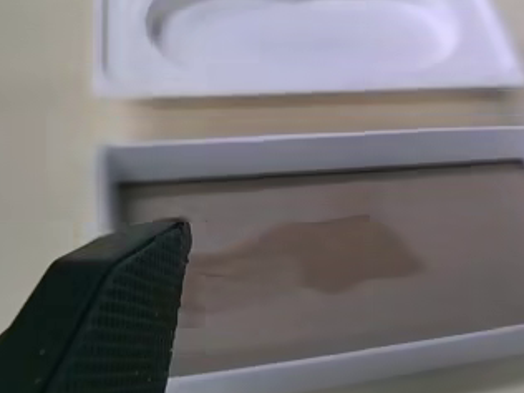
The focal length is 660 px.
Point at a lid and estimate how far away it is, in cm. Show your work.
Pixel: (193, 20)
Endpoints: (95, 22), (501, 22)
Span in the image = 501 − 95 = 406 px
Actual span ≈ 19.7 cm
Distance from the camera = focal length × actual span / span in the image = 660 × 19.7 / 406 = 32.0 cm
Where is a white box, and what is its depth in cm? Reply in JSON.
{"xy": [223, 158], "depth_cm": 24.3}
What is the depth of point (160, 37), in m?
0.288
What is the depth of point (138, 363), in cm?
7.9
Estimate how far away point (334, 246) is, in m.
0.234
